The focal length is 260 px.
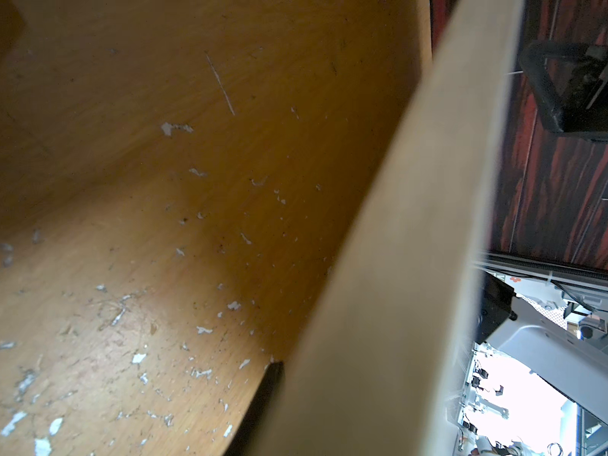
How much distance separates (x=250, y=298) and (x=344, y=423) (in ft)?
0.454

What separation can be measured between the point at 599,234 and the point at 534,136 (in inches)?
10.27

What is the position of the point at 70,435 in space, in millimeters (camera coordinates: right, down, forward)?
(-112, 93, 122)

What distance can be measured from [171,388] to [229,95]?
174 millimetres

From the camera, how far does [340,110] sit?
24.8 centimetres

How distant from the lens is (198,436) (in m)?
0.179

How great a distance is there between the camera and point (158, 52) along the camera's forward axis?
0.416 ft

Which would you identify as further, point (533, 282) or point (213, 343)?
point (533, 282)

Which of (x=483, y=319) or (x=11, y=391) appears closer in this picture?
(x=11, y=391)

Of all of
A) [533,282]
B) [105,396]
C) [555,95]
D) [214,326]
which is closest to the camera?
[105,396]

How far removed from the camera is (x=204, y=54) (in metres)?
0.144

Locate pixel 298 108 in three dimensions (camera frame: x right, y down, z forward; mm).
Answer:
(-4, -89, 205)

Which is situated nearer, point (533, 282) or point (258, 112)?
point (258, 112)

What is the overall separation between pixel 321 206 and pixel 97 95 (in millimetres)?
176

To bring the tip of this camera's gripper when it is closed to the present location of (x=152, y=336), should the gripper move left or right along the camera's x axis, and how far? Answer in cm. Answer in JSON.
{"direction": "left", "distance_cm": 8.7}

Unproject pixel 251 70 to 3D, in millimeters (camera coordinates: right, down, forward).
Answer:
(-34, -96, 168)

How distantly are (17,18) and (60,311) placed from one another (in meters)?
0.106

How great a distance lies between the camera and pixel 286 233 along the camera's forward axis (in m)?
0.216

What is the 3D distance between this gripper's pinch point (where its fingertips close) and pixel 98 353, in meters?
0.108

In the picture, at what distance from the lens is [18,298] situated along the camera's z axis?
0.103 m

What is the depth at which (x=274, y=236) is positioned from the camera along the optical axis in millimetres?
206

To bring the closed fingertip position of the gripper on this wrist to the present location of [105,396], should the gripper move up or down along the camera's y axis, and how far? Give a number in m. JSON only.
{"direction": "down", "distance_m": 0.029}

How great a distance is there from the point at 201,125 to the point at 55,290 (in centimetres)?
10.0

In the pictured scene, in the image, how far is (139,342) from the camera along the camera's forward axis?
0.140m

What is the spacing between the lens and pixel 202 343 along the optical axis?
170 millimetres

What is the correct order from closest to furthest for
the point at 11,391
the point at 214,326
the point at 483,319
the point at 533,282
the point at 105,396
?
the point at 11,391 < the point at 105,396 < the point at 214,326 < the point at 483,319 < the point at 533,282

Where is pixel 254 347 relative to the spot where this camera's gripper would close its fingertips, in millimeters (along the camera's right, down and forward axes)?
(-42, 40, 113)
